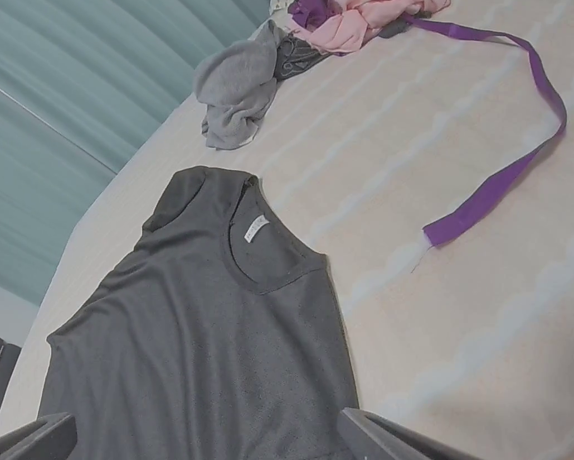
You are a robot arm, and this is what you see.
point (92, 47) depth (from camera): 117.4 cm
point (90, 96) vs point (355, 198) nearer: Point (355, 198)
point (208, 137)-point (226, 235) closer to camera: Point (226, 235)
